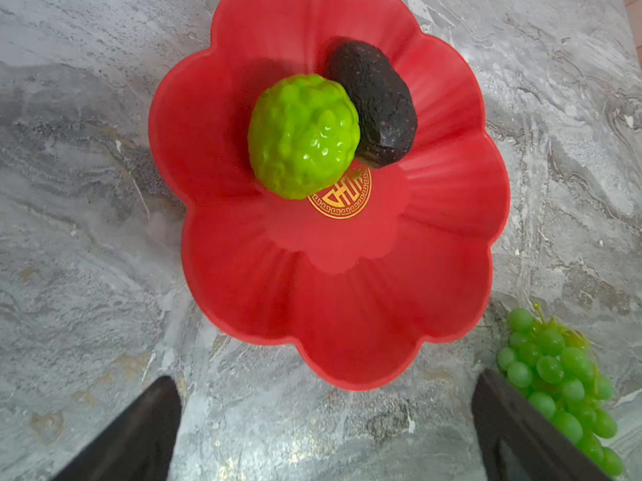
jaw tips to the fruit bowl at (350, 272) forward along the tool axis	0.144 m
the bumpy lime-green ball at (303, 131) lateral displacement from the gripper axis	0.010 m to the left
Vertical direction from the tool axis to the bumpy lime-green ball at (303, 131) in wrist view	Up
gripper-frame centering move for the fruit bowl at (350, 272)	0.022 m to the right, 0.075 m down
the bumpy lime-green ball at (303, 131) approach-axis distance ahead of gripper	0.121 m
